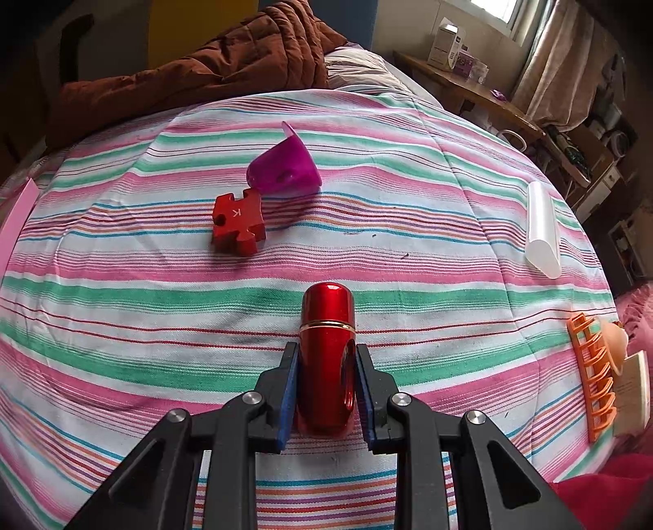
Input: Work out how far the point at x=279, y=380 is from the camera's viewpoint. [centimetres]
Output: 9.0 cm
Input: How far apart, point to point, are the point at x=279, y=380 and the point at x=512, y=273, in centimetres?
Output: 20.1 cm
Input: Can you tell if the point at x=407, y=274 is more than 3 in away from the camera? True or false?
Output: True
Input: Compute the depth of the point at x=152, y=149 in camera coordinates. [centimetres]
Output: 18.5 cm
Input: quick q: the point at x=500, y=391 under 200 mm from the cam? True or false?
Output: True
